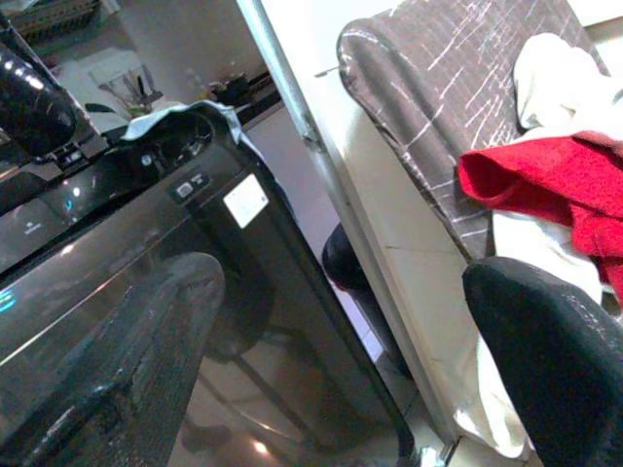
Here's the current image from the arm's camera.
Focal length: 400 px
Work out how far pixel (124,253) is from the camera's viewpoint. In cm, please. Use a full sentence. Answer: Pixel (124,253) lies at roughly 40.8 centimeters from the camera.
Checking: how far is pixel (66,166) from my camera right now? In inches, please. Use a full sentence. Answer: Along the camera's viewing axis, pixel (66,166) is 28.7 inches out.
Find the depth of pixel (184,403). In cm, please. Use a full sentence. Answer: From where the picture was taken, pixel (184,403) is about 8.2 centimeters away.
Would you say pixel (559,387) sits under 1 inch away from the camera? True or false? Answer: false
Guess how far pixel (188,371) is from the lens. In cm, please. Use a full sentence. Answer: From the viewpoint of this photo, pixel (188,371) is 8.3 centimeters away.
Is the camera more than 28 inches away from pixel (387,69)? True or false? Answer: false
